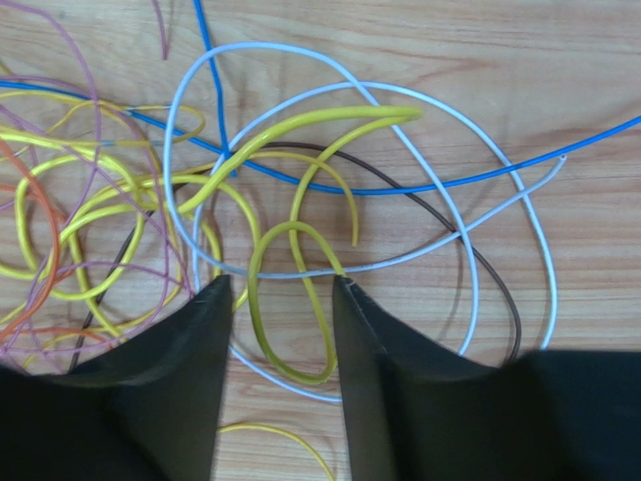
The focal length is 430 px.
Okay, how far behind the spot at (123, 374) does the spot at (77, 253) sit, in centimeters?
9.9 cm.
Tell me the distance from the viewpoint to the spot at (409, 71). (in centimeters)
15.5 cm.
Which is further into the scene, the spot at (249, 427) or the spot at (346, 373)?
The spot at (249, 427).
Checking: how far is the spot at (15, 53) from my camera right now, in centimeters?
15.0 cm.
Find the distance between the spot at (405, 254) and the camera. (in centimeters)
16.8 cm.
How long would a straight line from the spot at (405, 254) to the spot at (15, 53) be, in centimeters?
16.5 cm.
